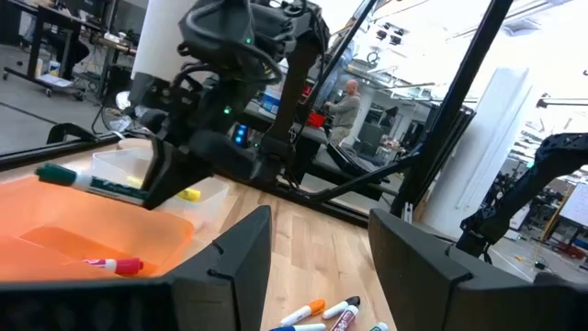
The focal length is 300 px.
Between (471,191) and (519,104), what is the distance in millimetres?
1074

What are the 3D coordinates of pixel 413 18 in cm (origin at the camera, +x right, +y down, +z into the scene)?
(168.7, -214.8, 424.5)

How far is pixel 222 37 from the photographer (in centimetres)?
27.1

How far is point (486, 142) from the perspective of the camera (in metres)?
3.38

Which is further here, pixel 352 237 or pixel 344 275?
pixel 352 237

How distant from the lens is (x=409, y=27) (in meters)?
4.30

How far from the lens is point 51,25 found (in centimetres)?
324.1

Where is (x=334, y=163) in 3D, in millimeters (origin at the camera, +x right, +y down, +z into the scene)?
(136, -18, 1061)

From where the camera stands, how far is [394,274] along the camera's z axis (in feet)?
0.28

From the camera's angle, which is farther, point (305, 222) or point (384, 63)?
point (384, 63)

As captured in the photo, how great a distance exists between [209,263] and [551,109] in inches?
187.19

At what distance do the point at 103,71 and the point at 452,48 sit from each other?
4586 millimetres

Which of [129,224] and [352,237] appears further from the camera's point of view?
[352,237]

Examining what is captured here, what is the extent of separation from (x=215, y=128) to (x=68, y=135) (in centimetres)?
46.9

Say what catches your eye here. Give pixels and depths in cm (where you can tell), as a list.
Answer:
- red-capped marker (116, 265)
- orange bin (83, 229): 36.3 cm

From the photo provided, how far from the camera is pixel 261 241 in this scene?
8.5 cm

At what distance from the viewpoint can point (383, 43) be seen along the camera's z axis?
14.830ft

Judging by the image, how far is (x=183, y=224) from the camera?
37.0 cm
